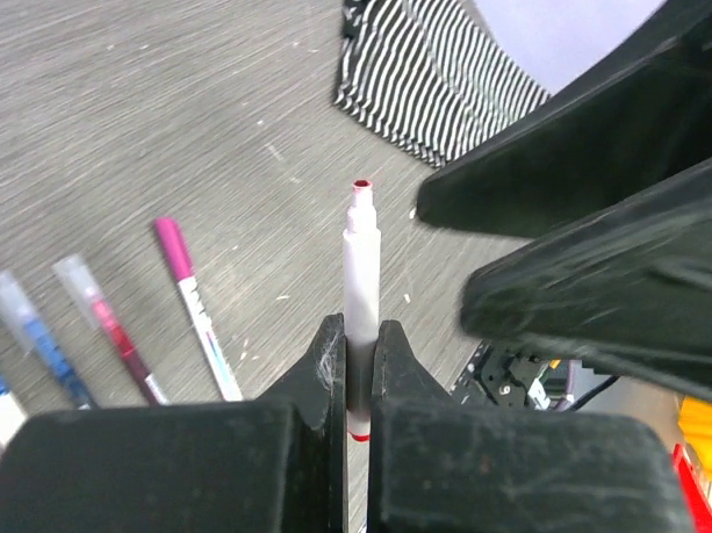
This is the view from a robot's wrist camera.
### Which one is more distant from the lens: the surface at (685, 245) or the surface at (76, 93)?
surface at (76, 93)

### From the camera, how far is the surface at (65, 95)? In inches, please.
11.0

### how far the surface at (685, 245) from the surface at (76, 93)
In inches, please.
12.8

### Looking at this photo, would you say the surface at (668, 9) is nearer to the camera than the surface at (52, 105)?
yes

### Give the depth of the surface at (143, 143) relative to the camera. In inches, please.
11.8

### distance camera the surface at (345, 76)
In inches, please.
16.0

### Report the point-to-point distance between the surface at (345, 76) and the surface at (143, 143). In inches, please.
7.5

